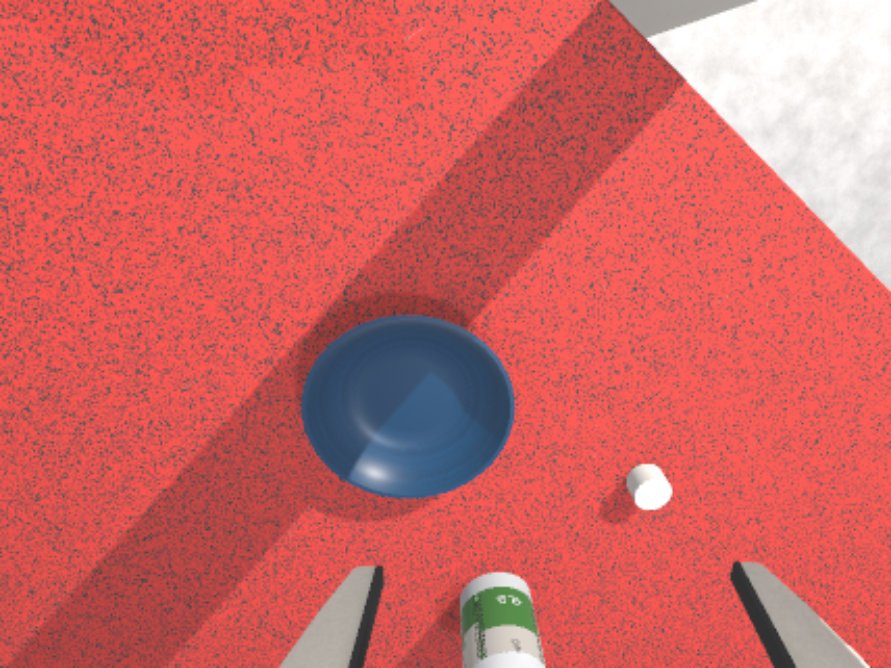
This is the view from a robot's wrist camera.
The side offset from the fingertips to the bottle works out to 8 mm left.
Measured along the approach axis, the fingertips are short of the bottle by 183 mm.
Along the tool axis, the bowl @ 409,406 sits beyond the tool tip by 247 mm.
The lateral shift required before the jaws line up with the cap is 101 mm right.
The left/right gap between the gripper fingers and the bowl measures 73 mm left.
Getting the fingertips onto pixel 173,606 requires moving 265 mm left, 273 mm down and 230 mm forward.
